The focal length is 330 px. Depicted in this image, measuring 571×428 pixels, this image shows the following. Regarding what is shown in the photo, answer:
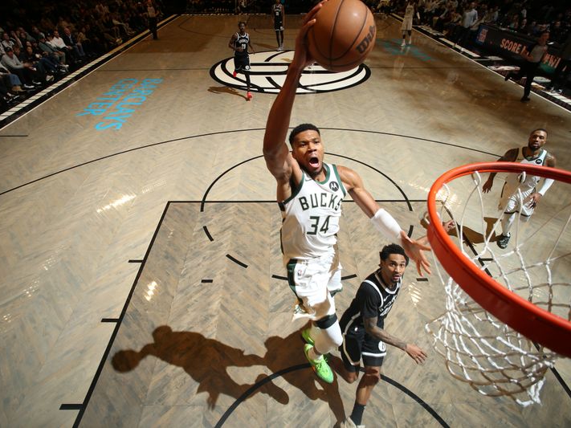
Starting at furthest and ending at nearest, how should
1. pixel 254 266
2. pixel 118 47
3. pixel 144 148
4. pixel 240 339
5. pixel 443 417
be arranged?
pixel 118 47, pixel 144 148, pixel 254 266, pixel 240 339, pixel 443 417

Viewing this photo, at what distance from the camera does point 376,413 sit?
8.65 ft

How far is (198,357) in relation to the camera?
9.88 ft

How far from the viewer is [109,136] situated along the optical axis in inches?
265

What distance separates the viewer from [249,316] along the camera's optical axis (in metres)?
3.36

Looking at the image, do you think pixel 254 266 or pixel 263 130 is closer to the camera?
pixel 254 266

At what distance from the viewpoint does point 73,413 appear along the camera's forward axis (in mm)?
2669

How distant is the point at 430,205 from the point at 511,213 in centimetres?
300

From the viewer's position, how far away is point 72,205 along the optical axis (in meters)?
4.90

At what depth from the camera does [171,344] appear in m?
3.10

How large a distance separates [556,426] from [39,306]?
4.88m

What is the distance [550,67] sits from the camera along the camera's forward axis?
992cm

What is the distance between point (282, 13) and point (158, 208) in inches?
375

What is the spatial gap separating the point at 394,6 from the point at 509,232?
21454 mm

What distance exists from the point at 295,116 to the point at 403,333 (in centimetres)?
554

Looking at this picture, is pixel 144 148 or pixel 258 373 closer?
pixel 258 373

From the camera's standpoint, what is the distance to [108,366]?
2947mm

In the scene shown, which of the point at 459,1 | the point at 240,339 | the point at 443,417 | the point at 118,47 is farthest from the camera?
the point at 459,1

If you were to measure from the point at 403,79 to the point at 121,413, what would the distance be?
10316 millimetres

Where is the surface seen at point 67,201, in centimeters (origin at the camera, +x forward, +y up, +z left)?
(498, 20, 336)

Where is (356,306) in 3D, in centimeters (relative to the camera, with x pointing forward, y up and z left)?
(255, -71, -54)

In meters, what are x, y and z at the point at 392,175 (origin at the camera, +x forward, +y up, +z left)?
(5.51, 0.64, -1.77)

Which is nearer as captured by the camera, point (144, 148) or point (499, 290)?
point (499, 290)
